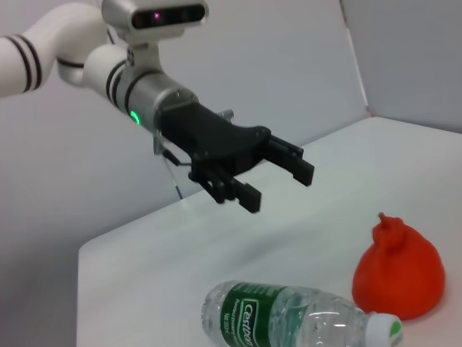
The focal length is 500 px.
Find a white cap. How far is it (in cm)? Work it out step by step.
Position in the image: (384, 335)
Opposite edges: (365, 336), (402, 336)
Size in pixels = 402 - 365 = 37 px
Physical size ~ 2.7 cm
Distance = focal length * physical size / size in pixels = 500 * 2.7 / 37 = 36.5 cm
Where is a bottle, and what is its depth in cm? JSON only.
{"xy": [298, 325], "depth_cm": 39.8}
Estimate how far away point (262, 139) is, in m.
0.468
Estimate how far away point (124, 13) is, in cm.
43.9
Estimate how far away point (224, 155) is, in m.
0.444
